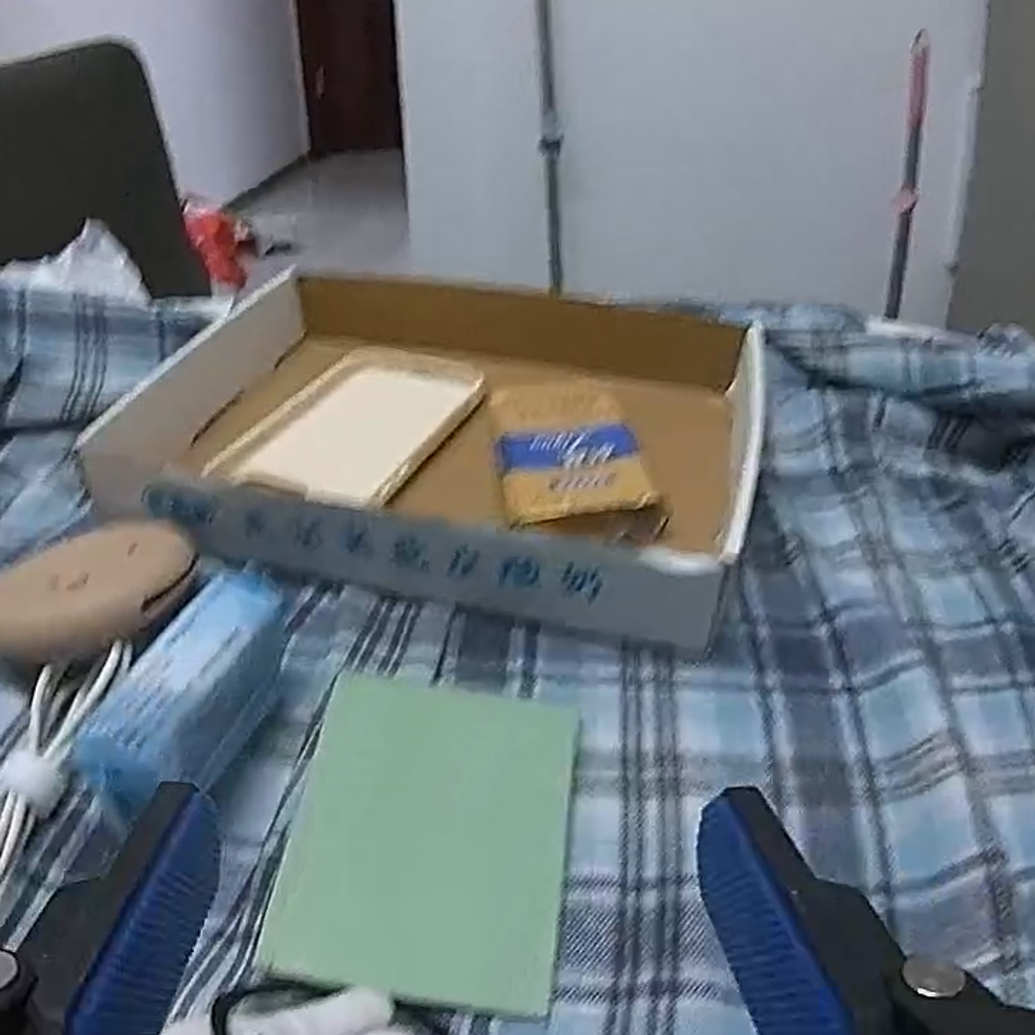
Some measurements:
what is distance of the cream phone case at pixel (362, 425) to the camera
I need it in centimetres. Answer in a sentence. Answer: I'd estimate 37.7 cm.
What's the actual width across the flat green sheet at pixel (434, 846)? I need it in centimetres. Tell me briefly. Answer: About 7.1 cm across.
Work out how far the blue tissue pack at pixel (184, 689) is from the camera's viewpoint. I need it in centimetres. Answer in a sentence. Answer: The camera is 21.2 cm from the blue tissue pack at pixel (184, 689).
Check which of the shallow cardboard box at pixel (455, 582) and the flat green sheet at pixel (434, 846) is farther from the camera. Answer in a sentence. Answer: It's the shallow cardboard box.
